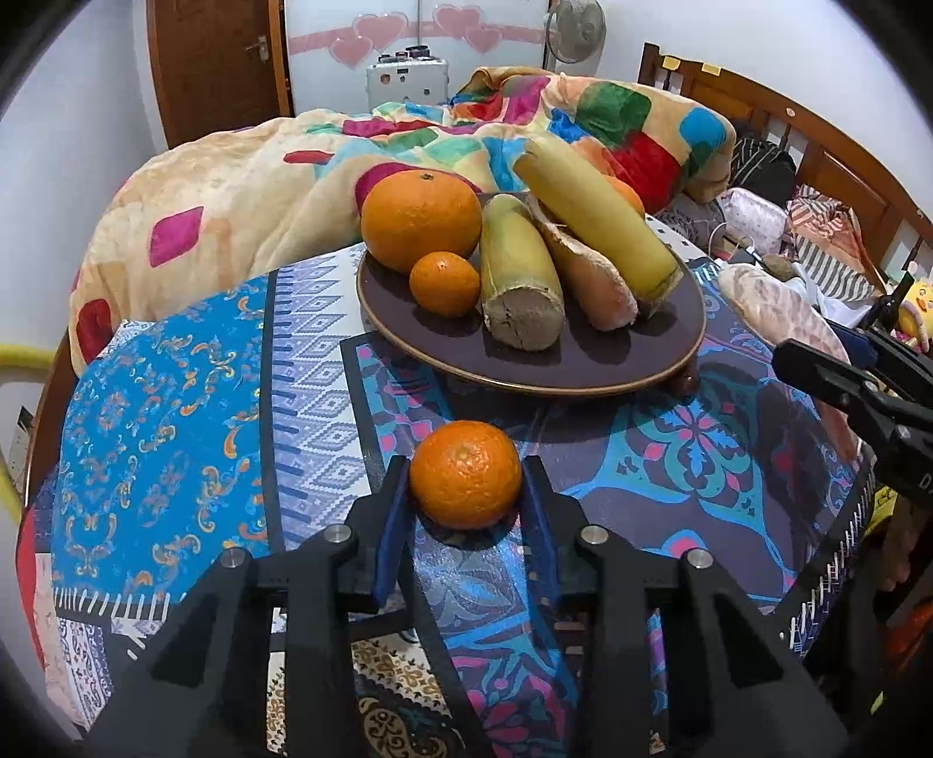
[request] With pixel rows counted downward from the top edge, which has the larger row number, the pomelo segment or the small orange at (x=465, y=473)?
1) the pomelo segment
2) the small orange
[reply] 2
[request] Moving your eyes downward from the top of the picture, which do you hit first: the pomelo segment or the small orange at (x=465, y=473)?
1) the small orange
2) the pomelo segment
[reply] 2
